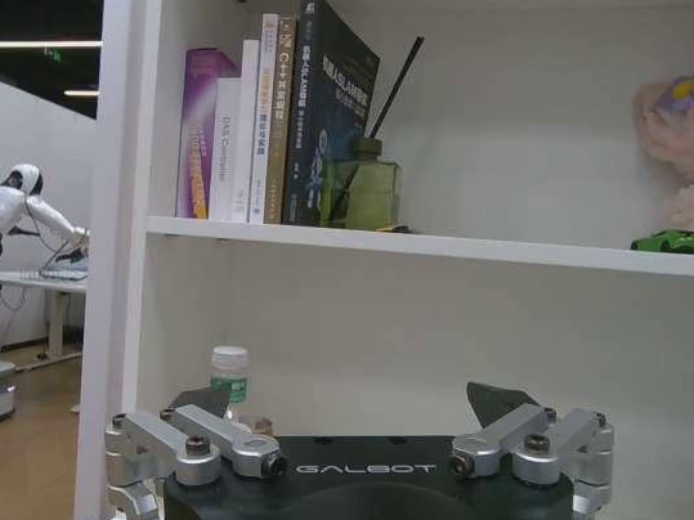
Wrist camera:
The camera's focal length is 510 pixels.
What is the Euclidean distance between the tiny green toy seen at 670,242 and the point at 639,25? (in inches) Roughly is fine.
Roughly 14 inches in a straight line.
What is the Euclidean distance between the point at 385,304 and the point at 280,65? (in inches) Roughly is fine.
Roughly 14 inches in a straight line.
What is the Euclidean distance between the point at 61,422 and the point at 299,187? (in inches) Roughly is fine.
Roughly 106 inches in a straight line.
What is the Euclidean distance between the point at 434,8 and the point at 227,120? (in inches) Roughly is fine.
Roughly 14 inches in a straight line.
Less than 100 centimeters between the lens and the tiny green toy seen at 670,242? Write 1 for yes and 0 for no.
1
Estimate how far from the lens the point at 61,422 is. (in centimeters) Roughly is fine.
Close to 261 centimeters.
